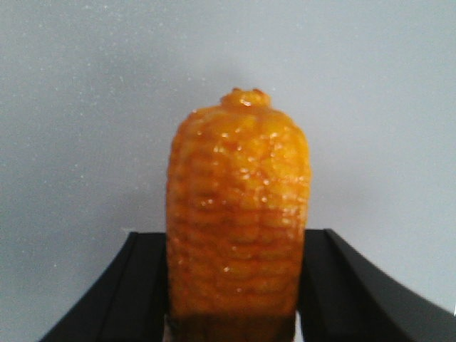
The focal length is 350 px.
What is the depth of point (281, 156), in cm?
8.6
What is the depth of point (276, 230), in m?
0.09
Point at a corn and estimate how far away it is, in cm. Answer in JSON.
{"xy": [238, 185], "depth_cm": 8.3}
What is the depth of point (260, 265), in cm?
8.7
